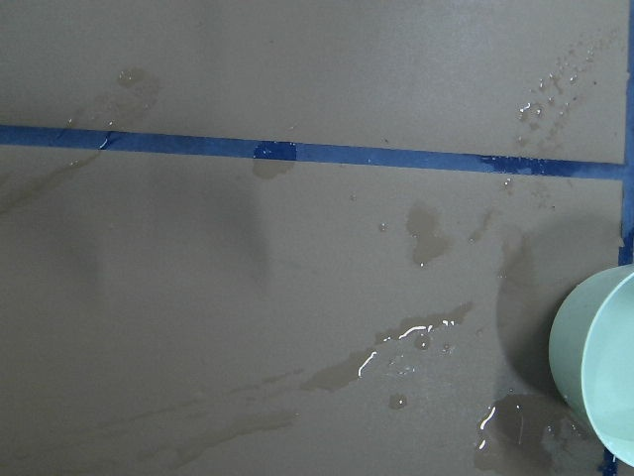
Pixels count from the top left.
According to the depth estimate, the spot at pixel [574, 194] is 28.0 cm from the camera.
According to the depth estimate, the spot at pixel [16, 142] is 23.3 cm from the camera.
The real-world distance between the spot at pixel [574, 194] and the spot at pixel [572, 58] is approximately 8.2 cm.
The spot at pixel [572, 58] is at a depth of 27.6 cm.
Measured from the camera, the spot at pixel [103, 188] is 24.0 cm away.
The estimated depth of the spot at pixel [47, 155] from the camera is 23.5 cm.
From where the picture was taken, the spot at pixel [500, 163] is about 27.2 cm away.
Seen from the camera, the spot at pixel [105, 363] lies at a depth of 24.3 cm.
